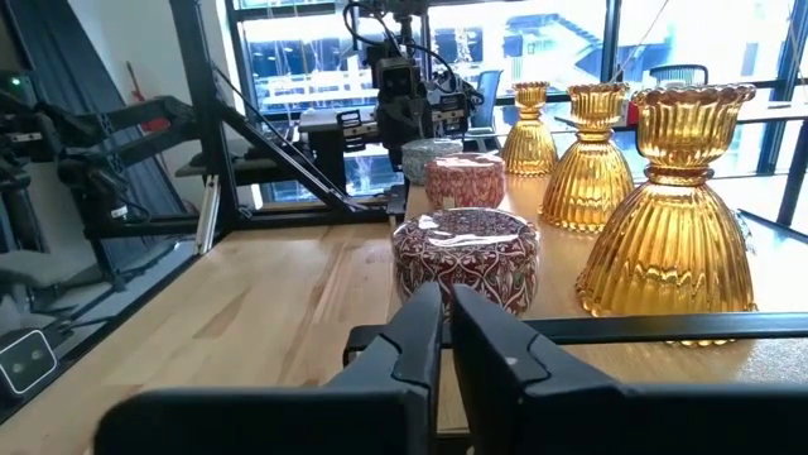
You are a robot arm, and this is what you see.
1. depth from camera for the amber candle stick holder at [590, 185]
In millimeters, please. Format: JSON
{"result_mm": 274}
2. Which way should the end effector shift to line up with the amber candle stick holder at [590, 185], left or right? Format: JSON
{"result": "right"}
